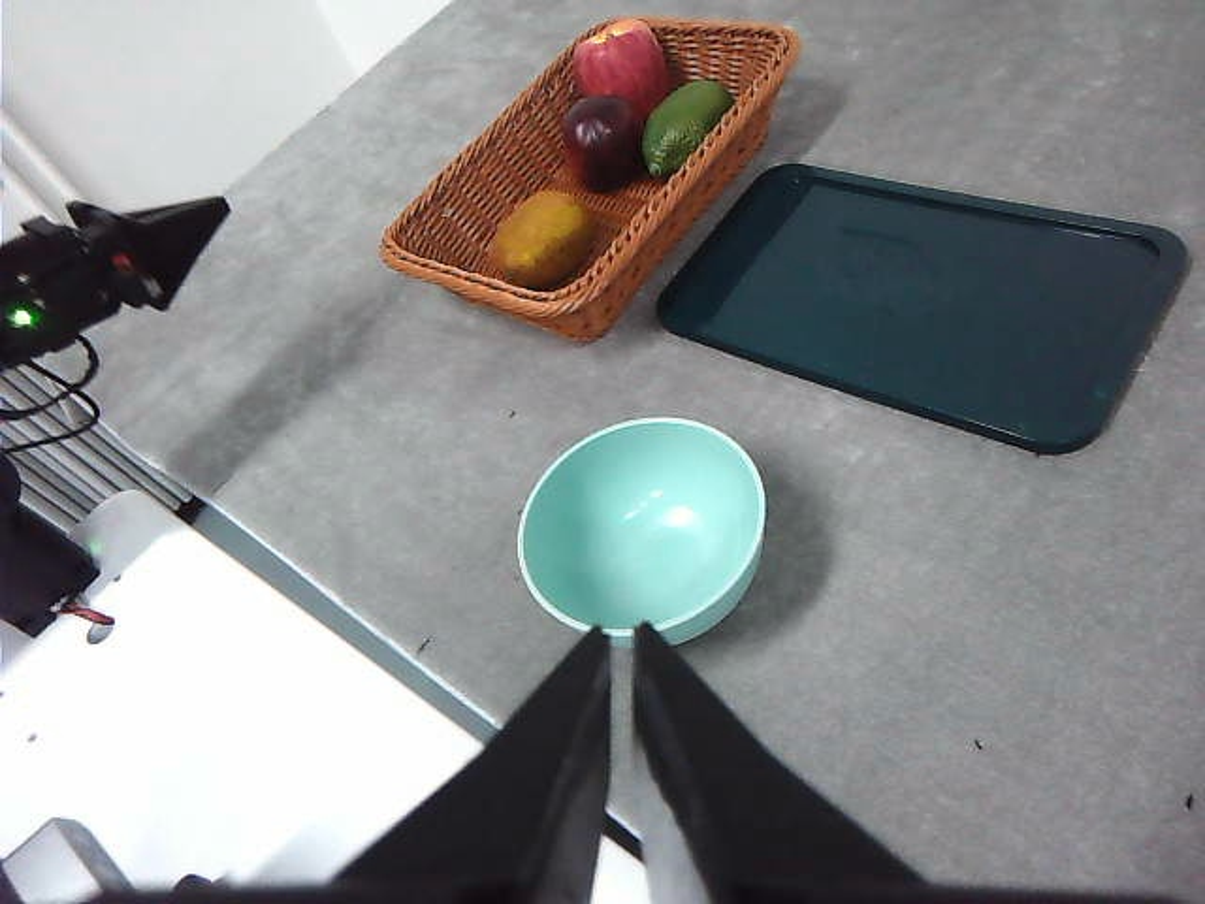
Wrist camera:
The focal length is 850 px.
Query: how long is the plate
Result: 27.3cm
